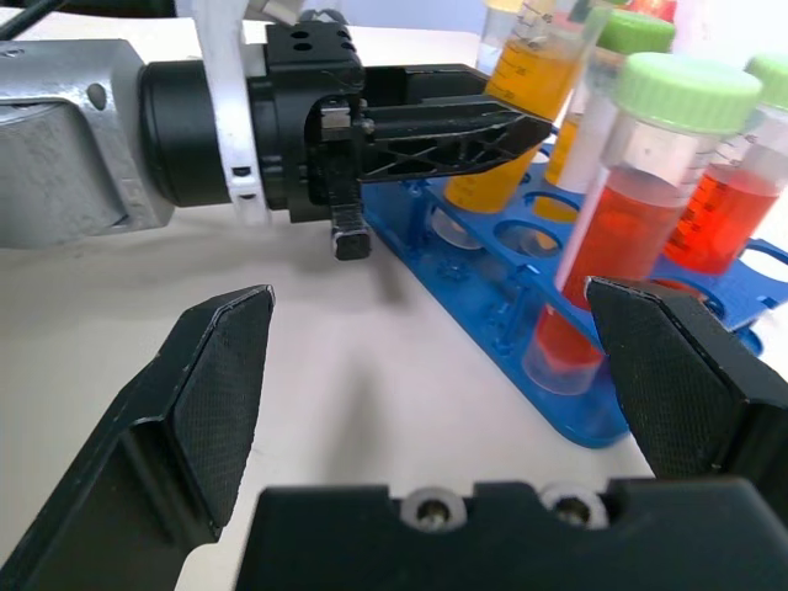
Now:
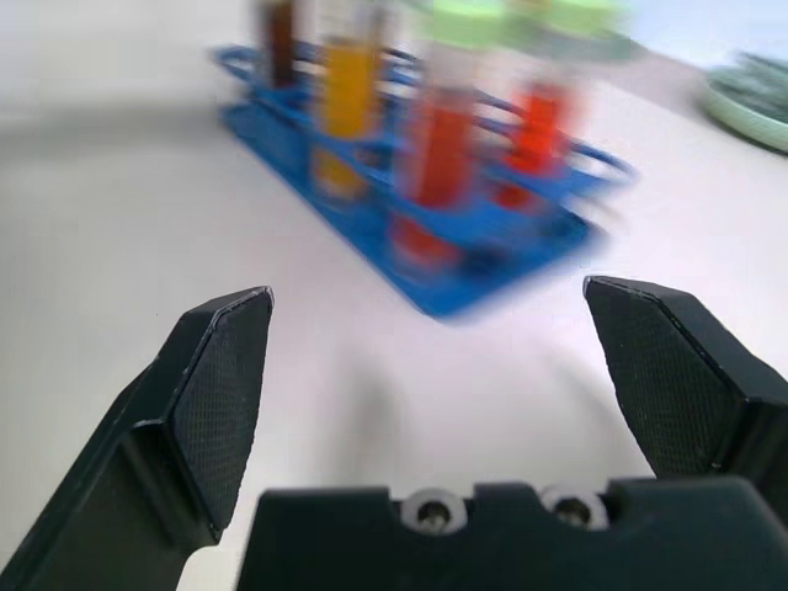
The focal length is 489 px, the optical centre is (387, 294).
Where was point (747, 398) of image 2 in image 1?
on the gripper
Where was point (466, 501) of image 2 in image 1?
on the gripper
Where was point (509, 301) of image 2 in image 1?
hidden
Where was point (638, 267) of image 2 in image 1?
out of view
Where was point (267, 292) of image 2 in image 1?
on the gripper
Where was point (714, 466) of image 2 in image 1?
on the gripper
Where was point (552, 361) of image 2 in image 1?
hidden
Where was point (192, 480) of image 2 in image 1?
on the gripper
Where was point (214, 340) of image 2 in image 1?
on the gripper
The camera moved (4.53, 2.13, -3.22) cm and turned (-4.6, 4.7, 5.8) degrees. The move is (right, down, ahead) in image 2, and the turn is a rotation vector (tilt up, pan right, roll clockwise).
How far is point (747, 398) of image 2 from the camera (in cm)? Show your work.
Match in image 1: it moves with the camera, so can't triangulate
Depth by eye ~ 6.0 cm
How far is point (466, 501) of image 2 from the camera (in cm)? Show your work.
Match in image 1: it moves with the camera, so can't triangulate
Depth by eye ~ 5.4 cm
